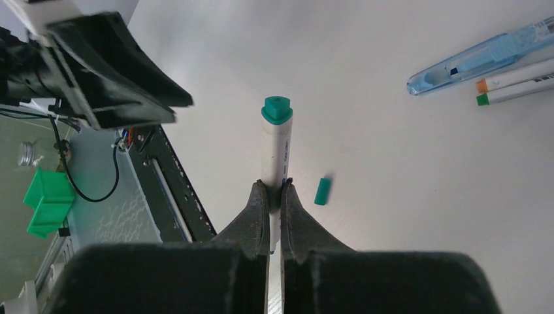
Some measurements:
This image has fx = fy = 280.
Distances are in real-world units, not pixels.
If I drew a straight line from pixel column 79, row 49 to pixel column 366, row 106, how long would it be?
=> 28.0 centimeters
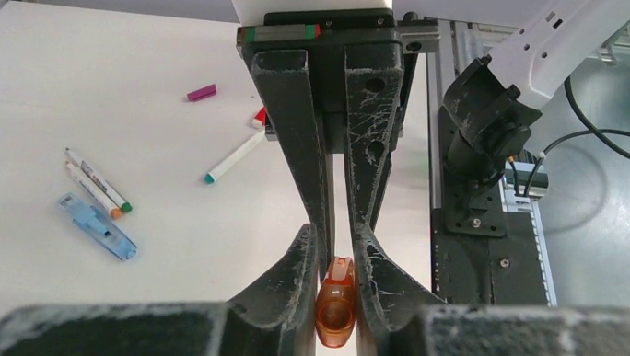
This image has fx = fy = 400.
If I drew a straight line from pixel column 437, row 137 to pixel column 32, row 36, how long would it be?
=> 63.9 centimeters
